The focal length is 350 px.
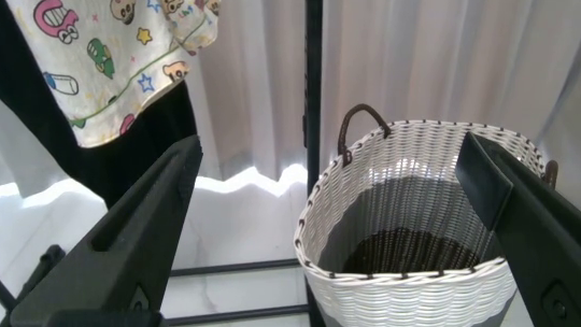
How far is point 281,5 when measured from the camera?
0.96 m

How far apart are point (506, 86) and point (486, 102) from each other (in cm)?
8.3

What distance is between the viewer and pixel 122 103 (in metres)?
0.45

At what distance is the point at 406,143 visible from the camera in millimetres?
716

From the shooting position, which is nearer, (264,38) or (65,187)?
(264,38)

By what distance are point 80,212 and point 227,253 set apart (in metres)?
0.51

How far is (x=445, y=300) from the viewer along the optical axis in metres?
0.41

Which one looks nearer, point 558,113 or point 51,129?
point 51,129

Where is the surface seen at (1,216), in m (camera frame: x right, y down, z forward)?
(-0.894, 0.165, 1.103)

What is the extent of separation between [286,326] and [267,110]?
2.119ft

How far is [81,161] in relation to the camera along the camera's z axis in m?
0.50

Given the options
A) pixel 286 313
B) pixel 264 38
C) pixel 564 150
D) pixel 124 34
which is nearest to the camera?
pixel 124 34

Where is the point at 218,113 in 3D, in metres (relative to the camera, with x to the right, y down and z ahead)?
(-0.233, -0.166, 1.149)

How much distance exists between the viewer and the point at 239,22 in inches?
38.12

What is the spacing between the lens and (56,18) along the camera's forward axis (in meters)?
0.35

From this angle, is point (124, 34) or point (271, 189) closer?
point (124, 34)

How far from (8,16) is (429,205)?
79.9 centimetres

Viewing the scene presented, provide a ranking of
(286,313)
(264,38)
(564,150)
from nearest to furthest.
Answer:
(286,313), (264,38), (564,150)

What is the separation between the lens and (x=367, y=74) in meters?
1.13

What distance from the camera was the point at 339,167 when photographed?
23.62 inches

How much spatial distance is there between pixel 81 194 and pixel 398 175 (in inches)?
40.94

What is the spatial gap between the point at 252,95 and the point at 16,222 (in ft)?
2.69

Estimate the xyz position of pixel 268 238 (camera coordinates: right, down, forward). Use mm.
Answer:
(-62, 222, 1042)
